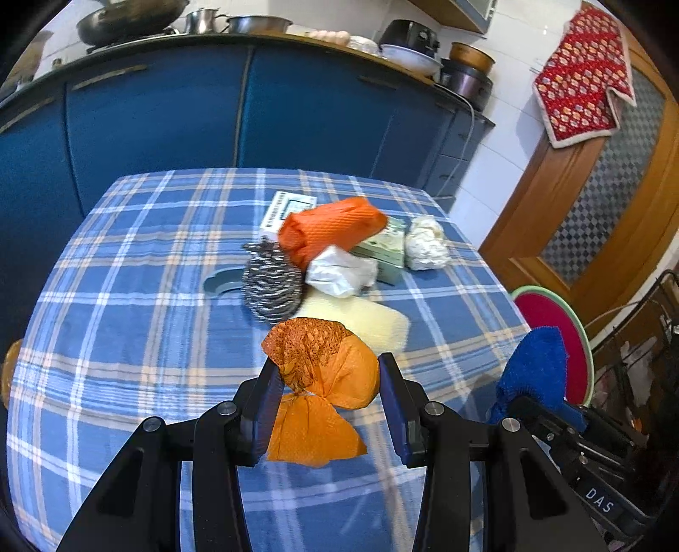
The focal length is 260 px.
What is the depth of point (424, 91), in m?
0.639
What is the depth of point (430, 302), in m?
0.249
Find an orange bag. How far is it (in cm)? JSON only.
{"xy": [345, 223], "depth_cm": 17.6}
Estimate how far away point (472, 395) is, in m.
0.184
